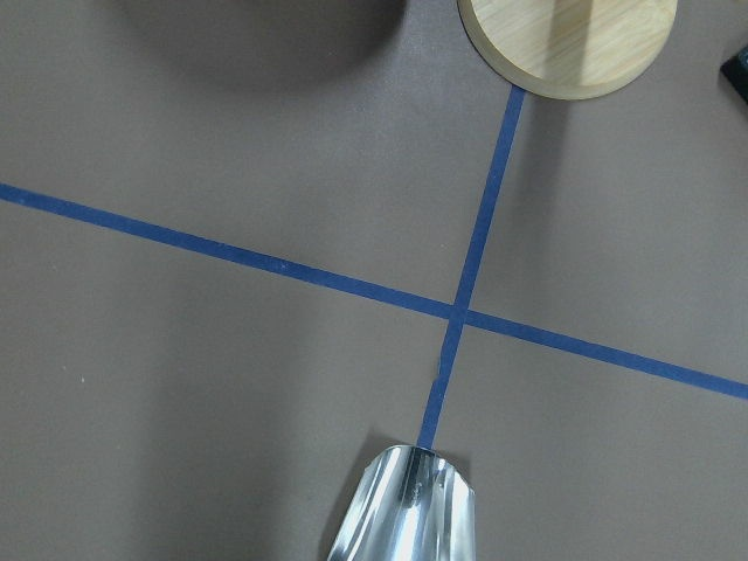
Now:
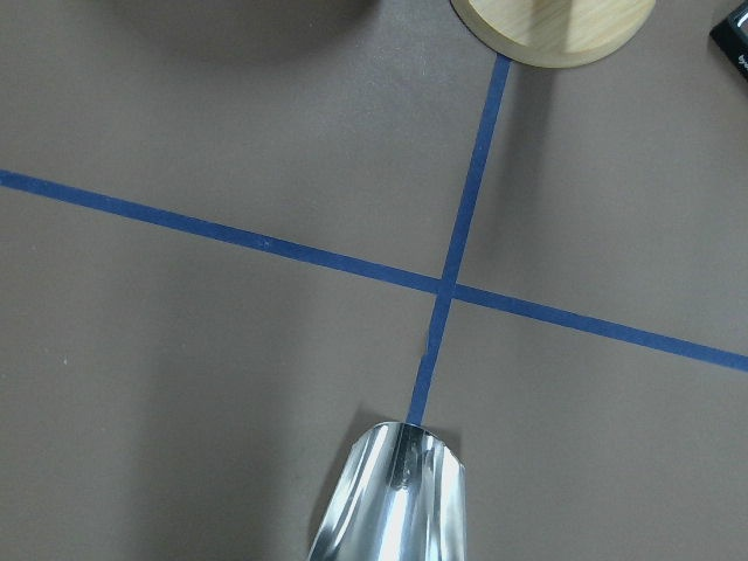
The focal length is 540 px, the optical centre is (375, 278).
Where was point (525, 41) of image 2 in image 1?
[540, 73]
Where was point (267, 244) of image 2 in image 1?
[283, 268]
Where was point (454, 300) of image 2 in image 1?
[465, 326]
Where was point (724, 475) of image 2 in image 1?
[727, 502]
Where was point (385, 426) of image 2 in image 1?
[396, 449]
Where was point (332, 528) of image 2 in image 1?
[343, 550]
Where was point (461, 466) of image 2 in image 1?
[470, 491]
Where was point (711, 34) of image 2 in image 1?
[721, 69]
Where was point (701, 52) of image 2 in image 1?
[711, 87]
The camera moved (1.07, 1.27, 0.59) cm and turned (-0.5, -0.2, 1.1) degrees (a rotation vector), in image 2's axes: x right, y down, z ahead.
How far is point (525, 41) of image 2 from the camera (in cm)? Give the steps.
Match in image 1: (540, 73)
Lens distortion: small
With the camera's turn undone = (540, 73) rotated by (0.5, 0.2, -1.1) degrees = (539, 64)
Parallax in y = 64 − 41 = 23 px
Pixels from centre = 64 − 278 = -214 px
Depth = (focal length × move down − pixels from centre × move ahead) ÷ parallax = (540 × 1.27 − (-214) × 0.59) ÷ 23 = (685.8 − (-126.26)) ÷ 23 = 812.06 ÷ 23 = 35.3 cm
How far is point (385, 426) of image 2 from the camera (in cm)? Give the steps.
Match in image 1: (396, 449)
Lens distortion: small
With the camera's turn undone = (396, 449) rotated by (0.5, 0.2, -1.1) degrees = (401, 443)
Parallax in y = 443 − 426 = 17 px
Pixels from centre = 443 − 278 = 165 px
Depth = (focal length × move down − pixels from centre × move ahead) ÷ parallax = (540 × 1.27 − 165 × 0.59) ÷ 17 = (685.8 − 97.35) ÷ 17 = 588.45 ÷ 17 = 34.6 cm
